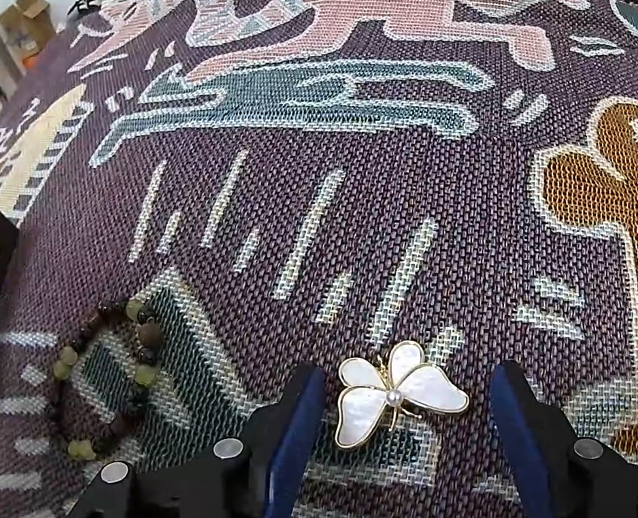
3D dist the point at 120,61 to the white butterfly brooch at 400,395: 34.6 centimeters.
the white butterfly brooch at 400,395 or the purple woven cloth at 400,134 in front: The white butterfly brooch.
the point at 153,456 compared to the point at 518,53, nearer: The point at 153,456.
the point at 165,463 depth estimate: 12.3 centimeters.
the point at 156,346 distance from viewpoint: 14.4 centimeters.
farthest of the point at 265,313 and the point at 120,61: The point at 120,61.
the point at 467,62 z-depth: 19.9 centimeters.
